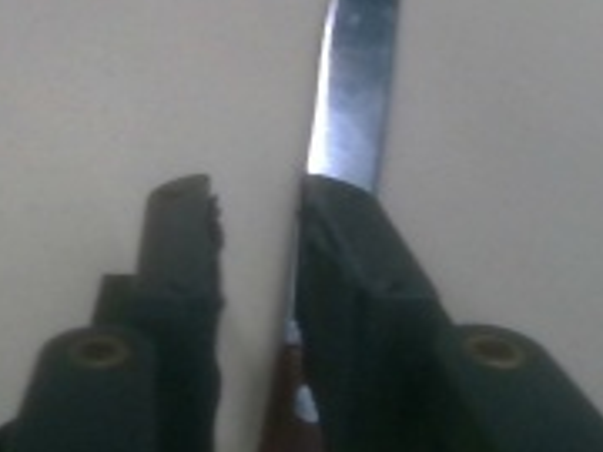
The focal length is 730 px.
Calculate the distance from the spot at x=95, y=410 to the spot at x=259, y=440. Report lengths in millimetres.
They're about 74 mm apart.
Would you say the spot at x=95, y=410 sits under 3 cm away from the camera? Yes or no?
No
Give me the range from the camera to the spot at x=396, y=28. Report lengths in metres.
About 0.160 m from the camera.
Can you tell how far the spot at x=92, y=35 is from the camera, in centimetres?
It's roughly 15.0 cm from the lens.
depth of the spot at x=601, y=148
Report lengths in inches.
Close to 6.3 in.
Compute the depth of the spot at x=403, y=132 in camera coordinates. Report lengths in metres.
Somewhere near 0.156 m.
